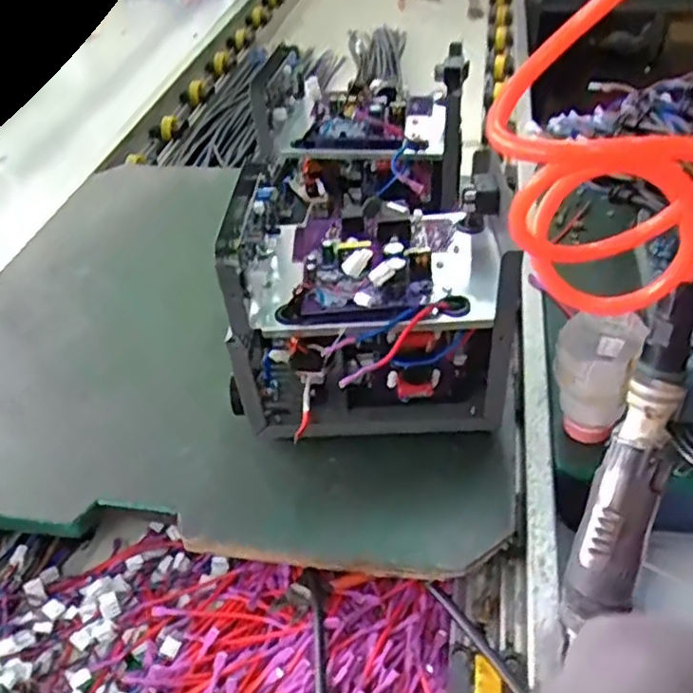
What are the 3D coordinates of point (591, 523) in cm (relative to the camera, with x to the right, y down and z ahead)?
(14.5, 10.5, 41.6)

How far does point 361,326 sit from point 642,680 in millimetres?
311

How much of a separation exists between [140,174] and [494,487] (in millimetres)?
737

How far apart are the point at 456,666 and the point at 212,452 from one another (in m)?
0.252

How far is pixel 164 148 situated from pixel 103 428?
690 millimetres

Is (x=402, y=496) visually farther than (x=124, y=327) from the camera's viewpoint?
No

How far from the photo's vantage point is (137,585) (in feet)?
1.948

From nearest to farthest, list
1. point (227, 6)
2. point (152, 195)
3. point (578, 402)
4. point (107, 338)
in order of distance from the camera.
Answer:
point (578, 402) < point (107, 338) < point (152, 195) < point (227, 6)

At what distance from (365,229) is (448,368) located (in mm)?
135

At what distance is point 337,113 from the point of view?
737mm

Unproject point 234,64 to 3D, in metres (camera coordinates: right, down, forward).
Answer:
(-0.229, -0.580, 1.441)

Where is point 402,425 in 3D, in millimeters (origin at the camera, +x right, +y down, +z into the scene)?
(47, 66, 587)

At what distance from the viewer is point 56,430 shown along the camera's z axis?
2.023 ft

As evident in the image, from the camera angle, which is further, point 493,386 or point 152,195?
point 152,195

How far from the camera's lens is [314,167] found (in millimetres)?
753

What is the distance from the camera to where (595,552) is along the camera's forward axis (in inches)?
16.27

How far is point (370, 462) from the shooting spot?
583 millimetres

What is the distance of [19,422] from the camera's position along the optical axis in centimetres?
63.1

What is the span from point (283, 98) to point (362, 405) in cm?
36.0

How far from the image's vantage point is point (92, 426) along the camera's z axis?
614 millimetres

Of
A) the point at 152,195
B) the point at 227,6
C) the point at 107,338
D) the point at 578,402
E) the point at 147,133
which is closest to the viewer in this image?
the point at 578,402

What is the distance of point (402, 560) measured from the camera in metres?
0.565

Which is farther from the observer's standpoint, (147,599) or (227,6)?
(227,6)
